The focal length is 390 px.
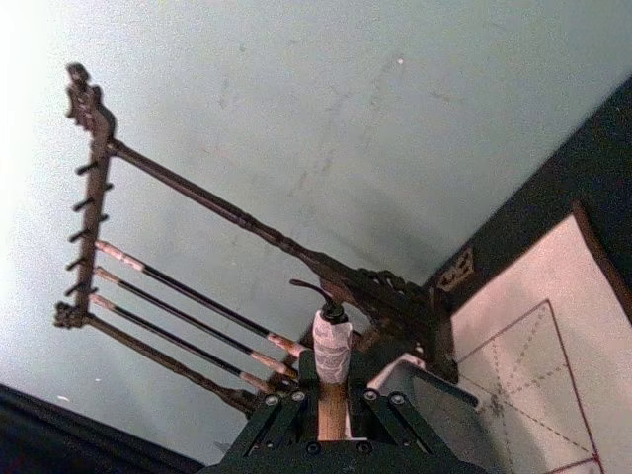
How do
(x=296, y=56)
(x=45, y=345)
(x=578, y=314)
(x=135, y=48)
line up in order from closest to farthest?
(x=578, y=314), (x=296, y=56), (x=135, y=48), (x=45, y=345)

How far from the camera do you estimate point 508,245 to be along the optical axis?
12.60 inches

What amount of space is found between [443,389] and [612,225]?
0.466 ft

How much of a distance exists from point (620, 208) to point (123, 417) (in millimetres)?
998

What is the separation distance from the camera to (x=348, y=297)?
12.78 inches

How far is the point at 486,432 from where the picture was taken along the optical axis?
0.24 m

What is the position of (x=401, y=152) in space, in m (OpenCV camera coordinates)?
(0.083, -0.080, 0.367)

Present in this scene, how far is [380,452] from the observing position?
0.11 meters

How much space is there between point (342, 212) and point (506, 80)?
0.640 feet

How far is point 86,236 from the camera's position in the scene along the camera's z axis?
0.37 meters

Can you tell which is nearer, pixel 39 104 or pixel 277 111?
pixel 277 111

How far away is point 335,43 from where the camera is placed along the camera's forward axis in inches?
12.85

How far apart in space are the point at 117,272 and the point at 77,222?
0.09 meters

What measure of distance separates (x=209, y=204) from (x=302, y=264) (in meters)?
0.19

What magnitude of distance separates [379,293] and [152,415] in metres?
0.74

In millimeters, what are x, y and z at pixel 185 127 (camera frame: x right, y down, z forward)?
(-135, -115, 407)

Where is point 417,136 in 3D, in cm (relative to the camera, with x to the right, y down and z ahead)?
(9.5, -9.2, 35.5)

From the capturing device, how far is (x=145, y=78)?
0.39 metres

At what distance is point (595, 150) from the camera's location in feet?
0.90

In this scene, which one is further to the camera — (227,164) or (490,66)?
(227,164)

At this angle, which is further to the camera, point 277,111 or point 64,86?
point 64,86

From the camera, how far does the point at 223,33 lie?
1.122 feet

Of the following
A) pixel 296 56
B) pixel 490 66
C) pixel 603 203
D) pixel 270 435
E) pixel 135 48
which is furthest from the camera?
pixel 135 48
